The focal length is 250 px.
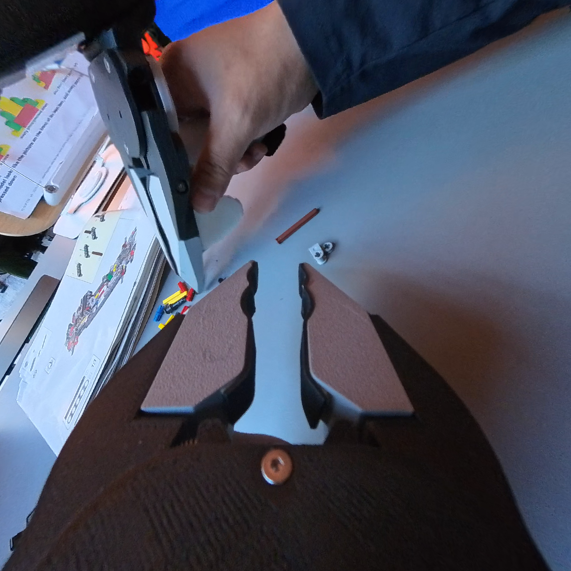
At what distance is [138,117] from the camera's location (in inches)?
5.11

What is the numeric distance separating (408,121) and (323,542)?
241 millimetres

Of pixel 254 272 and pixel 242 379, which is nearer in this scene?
pixel 242 379

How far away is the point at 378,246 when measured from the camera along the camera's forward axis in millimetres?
166

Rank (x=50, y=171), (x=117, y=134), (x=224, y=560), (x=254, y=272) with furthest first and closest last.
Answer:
1. (x=50, y=171)
2. (x=117, y=134)
3. (x=254, y=272)
4. (x=224, y=560)

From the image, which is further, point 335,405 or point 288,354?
point 288,354

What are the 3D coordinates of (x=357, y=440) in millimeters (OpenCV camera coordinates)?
(18, 39, 64)

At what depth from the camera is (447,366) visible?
0.124 meters

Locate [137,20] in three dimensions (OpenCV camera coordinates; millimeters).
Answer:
(-72, -129, 125)

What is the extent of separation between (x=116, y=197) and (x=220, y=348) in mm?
470

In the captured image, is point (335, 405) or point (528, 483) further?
point (528, 483)

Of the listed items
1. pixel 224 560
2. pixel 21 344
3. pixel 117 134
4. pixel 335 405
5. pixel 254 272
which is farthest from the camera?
pixel 21 344

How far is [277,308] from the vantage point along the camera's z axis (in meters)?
0.183

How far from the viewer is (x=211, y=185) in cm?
16.9

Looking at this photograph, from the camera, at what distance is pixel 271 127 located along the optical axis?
174 millimetres

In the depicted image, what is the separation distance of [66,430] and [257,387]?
0.199 metres

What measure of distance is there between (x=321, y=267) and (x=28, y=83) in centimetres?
50.9

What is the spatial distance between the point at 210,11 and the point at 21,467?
647 mm

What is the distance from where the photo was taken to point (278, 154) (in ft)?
0.833

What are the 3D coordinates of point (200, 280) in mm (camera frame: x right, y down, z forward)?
(-71, -4, 210)

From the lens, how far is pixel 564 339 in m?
0.110

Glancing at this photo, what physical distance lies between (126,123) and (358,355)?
16.8cm

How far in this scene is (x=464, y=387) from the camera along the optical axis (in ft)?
0.388
